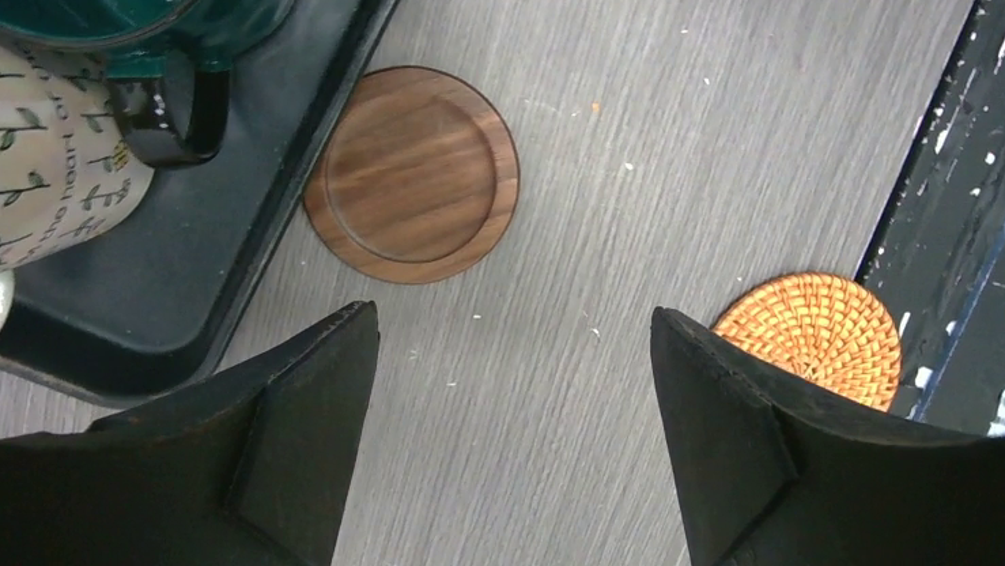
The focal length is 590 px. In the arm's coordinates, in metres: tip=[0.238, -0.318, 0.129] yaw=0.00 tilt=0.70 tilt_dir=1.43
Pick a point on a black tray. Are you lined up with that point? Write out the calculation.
Black tray: at (131, 302)
Where the gripper would land if lowered straight down: (487, 244)
Offset right in the picture ≈ -0.150 m
Offset up in the picture ≈ -0.022 m
Picture right, in the arm's axes = (cos(yaw), sin(yaw)) = (cos(0.00), sin(0.00)) = (1.000, 0.000)
Picture up, in the arm's axes = (-sin(yaw), cos(yaw)) = (0.000, 1.000)
Move = offset right × picture right + offset up × picture up = -0.150 × (1.000, 0.000) + (-0.022) × (0.000, 1.000) = (-0.150, -0.022) m
New position = tip + move = (0.238, -0.318) + (-0.150, -0.022) = (0.088, -0.340) m
Length of the move = √((-0.150)² + (-0.022)²) = 0.152 m
Lined up (within 0.02 m)? 0.152 ≥ 0.02, so no
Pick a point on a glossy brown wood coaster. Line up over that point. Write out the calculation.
Glossy brown wood coaster: at (412, 191)
Where the gripper would land if lowered straight down: (487, 244)
Offset right in the picture ≈ -0.031 m
Offset up in the picture ≈ 0.023 m
Picture right, in the arm's axes = (cos(yaw), sin(yaw)) = (cos(0.00), sin(0.00)) = (1.000, 0.000)
Picture up, in the arm's axes = (-sin(yaw), cos(yaw)) = (0.000, 1.000)
Move = offset right × picture right + offset up × picture up = -0.031 × (1.000, 0.000) + 0.023 × (0.000, 1.000) = (-0.031, 0.023) m
New position = tip + move = (0.238, -0.318) + (-0.031, 0.023) = (0.207, -0.295) m
Length of the move = √((-0.031)² + 0.023²) = 0.039 m
Already lined up (within 0.02 m)? 0.039 ≥ 0.02, so no
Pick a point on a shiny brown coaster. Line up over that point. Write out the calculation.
Shiny brown coaster: at (808, 323)
Where the gripper would land if lowered straight down: (487, 244)
Offset right in the picture ≈ 0.155 m
Offset up in the picture ≈ -0.044 m
Picture right, in the arm's axes = (cos(yaw), sin(yaw)) = (cos(0.00), sin(0.00)) = (1.000, 0.000)
Picture up, in the arm's axes = (-sin(yaw), cos(yaw)) = (0.000, 1.000)
Move = offset right × picture right + offset up × picture up = 0.155 × (1.000, 0.000) + (-0.044) × (0.000, 1.000) = (0.155, -0.044) m
New position = tip + move = (0.238, -0.318) + (0.155, -0.044) = (0.393, -0.362) m
Length of the move = √(0.155² + (-0.044)²) = 0.161 m
Already lined up (within 0.02 m)? 0.161 ≥ 0.02, so no
